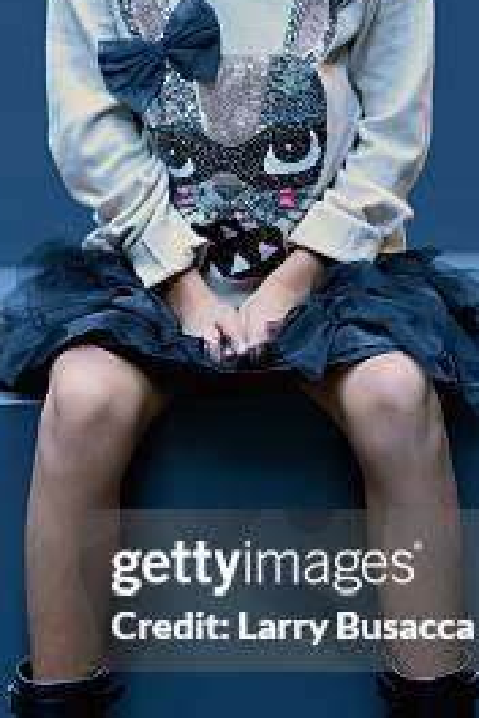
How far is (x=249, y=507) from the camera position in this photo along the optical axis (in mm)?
4875

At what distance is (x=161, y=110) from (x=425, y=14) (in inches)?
11.4

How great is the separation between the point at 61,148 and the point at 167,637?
18.9 inches

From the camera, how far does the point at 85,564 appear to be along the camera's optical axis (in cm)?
476

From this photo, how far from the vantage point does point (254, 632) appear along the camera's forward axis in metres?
4.90

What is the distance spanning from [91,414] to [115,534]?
0.17 meters

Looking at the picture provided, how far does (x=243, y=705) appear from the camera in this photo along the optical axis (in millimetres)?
4911

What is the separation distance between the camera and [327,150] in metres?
5.02

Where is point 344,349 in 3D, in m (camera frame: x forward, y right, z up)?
(4.69, 0.09, 0.01)

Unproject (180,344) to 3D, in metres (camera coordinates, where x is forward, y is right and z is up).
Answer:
(4.74, -0.05, 0.01)

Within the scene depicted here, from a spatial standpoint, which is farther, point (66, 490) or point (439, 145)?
point (439, 145)

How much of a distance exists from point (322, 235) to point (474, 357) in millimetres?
181

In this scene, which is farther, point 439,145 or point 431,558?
point 439,145

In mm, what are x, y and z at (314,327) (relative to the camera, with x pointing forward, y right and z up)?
(4733, 66, 28)

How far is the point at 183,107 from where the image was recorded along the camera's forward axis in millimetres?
4973

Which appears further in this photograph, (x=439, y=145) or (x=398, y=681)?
(x=439, y=145)

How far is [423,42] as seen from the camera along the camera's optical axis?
5076 millimetres

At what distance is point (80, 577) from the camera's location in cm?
473

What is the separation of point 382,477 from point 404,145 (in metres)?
0.43

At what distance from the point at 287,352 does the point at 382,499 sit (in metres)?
0.16

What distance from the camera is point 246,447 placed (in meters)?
4.86
